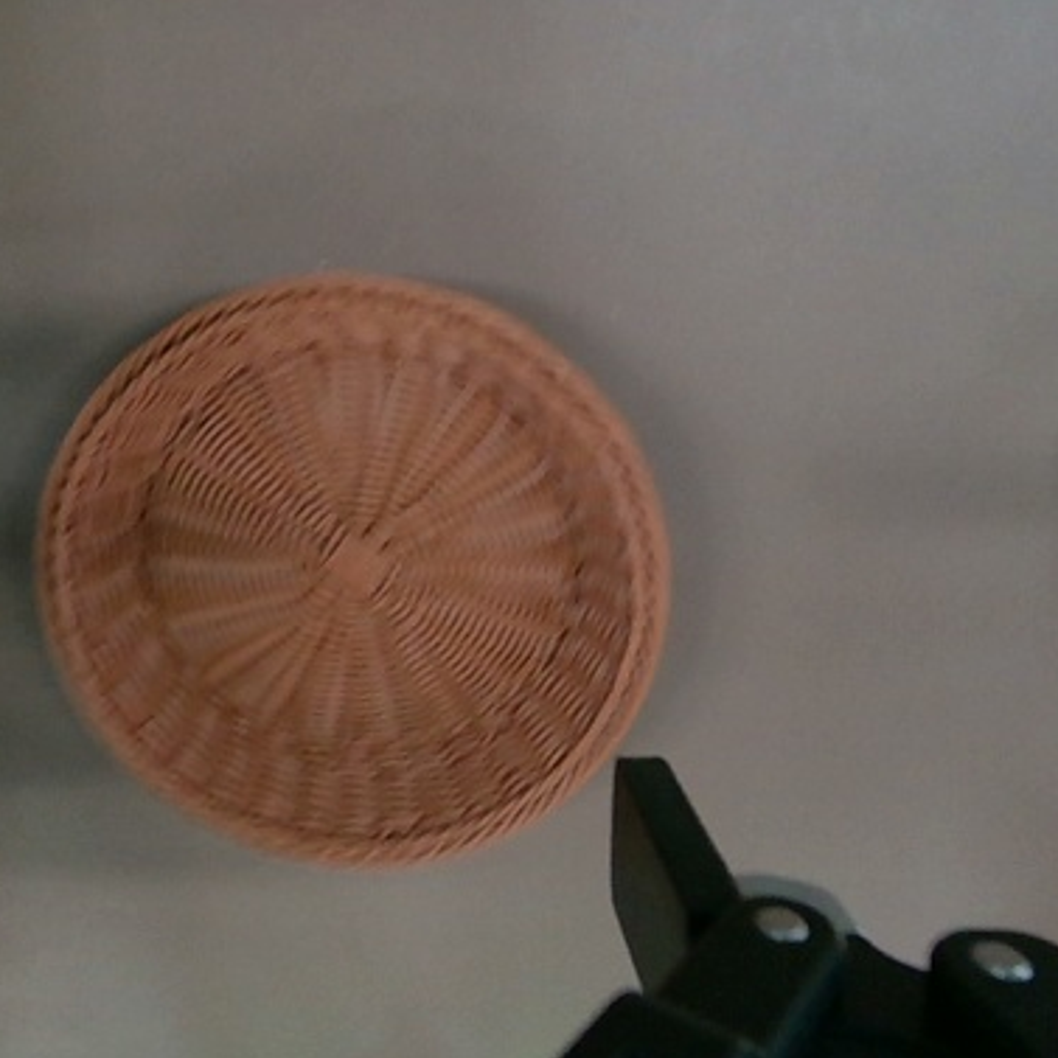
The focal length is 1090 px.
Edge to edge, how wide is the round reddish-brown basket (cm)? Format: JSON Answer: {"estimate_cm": 28.8}
